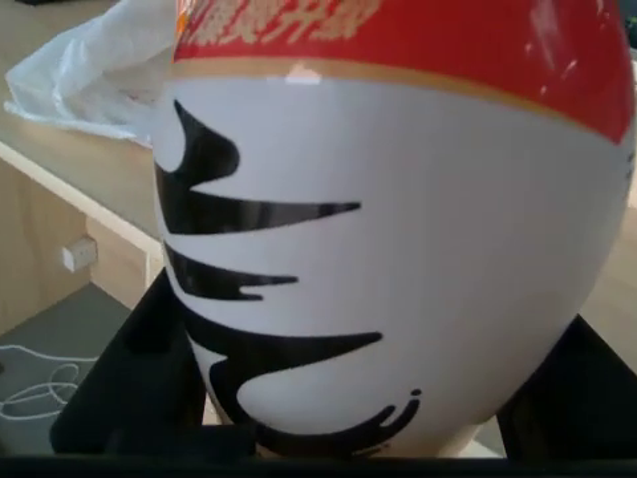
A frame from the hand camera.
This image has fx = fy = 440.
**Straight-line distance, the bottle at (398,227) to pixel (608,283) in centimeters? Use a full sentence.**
The straight-line distance between the bottle at (398,227) and pixel (608,283) is 47.2 cm.

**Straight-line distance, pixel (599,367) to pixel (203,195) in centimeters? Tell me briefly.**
The straight-line distance between pixel (599,367) and pixel (203,195) is 7.3 cm.

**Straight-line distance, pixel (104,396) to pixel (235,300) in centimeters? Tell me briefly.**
The straight-line distance between pixel (104,396) and pixel (235,300) is 2.8 cm.

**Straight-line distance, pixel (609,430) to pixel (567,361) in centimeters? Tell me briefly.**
The straight-line distance between pixel (609,430) and pixel (567,361) is 1.4 cm.

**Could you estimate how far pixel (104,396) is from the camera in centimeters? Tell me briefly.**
Pixel (104,396) appears at a camera distance of 7.0 cm.

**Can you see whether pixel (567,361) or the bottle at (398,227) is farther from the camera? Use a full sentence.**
Between pixel (567,361) and the bottle at (398,227), the object deeper in the scene is pixel (567,361).

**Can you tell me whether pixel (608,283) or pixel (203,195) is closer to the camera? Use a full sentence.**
Comparing pixel (608,283) with pixel (203,195), the nearer to the camera is pixel (203,195).

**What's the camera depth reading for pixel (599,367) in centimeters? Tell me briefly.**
The camera depth at pixel (599,367) is 7.7 cm.

